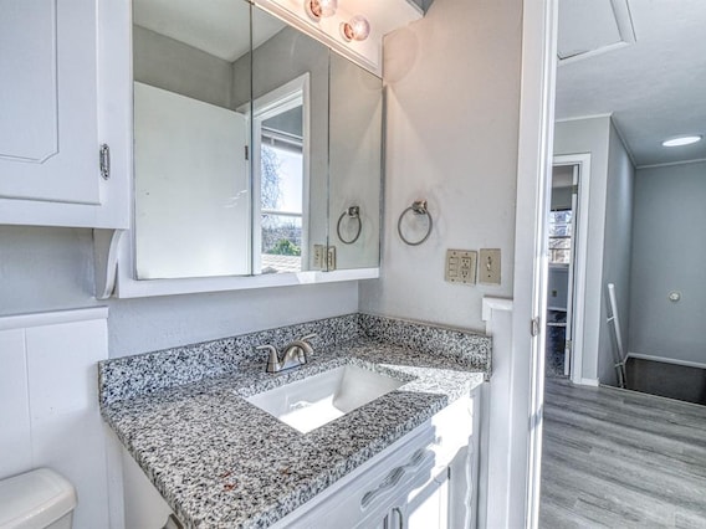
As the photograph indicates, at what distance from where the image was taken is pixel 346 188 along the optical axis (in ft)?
4.84

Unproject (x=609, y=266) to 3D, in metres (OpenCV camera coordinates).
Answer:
(2.53, 0.02, 3.50)

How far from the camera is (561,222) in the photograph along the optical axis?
5.83 meters

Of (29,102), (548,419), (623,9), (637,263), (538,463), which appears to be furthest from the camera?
(637,263)

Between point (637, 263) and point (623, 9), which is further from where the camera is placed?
point (637, 263)

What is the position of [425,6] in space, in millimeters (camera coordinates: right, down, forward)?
(280, -985, 1387)

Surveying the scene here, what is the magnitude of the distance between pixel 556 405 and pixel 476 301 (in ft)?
7.35

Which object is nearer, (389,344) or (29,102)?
(29,102)

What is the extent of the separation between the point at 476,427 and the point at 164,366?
1.01m

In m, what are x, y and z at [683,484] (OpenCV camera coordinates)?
(1.77, 1.18, 1.88)

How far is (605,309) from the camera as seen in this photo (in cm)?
338

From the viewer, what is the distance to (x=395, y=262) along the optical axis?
1531 millimetres

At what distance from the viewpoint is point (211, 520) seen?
1.87 feet

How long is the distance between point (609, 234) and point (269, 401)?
360cm

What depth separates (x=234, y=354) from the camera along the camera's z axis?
1206mm

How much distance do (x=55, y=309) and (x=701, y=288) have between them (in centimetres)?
626

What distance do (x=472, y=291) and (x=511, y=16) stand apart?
0.93 metres

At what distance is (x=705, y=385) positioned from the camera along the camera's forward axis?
4187 mm

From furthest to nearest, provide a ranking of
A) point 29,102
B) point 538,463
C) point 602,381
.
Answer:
point 602,381 > point 538,463 > point 29,102

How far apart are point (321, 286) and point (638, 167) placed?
5.51 metres

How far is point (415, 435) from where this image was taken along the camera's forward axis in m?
0.95

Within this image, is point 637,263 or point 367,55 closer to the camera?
point 367,55

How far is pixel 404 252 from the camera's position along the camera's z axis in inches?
59.1
